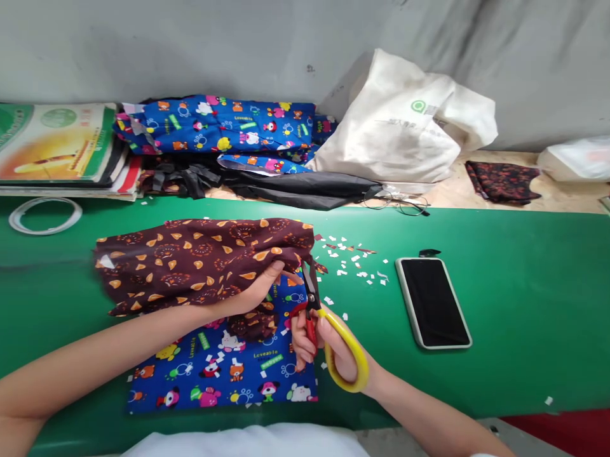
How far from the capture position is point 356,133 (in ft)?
1.119

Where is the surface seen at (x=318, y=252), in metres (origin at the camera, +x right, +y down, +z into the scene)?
(0.021, 0.052, 0.343)

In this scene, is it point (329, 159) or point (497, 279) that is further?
point (497, 279)

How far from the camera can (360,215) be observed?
1.293ft

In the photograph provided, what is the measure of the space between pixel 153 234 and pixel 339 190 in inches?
12.74

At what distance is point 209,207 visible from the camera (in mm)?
335

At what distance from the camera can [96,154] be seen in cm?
26.1

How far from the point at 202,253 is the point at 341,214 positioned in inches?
9.97

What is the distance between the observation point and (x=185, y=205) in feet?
1.071

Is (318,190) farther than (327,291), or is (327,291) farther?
(318,190)

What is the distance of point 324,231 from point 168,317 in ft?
0.894

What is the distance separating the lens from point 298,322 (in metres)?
0.236

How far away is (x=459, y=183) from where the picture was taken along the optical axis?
0.499 meters

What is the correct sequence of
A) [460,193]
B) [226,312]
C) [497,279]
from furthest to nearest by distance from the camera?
[460,193]
[497,279]
[226,312]

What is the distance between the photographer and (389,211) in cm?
41.2

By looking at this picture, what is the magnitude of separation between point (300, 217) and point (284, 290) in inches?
6.53

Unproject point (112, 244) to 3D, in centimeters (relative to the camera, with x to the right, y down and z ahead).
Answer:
(-28.8, 3.3, 26.5)

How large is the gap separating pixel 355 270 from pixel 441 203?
0.271 metres

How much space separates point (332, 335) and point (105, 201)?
41.4 cm

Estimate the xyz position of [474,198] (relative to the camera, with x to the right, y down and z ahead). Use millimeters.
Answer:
(352, -84, 488)

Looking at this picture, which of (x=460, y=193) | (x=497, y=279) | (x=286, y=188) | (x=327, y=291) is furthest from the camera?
(x=460, y=193)

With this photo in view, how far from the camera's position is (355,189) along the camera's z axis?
377mm
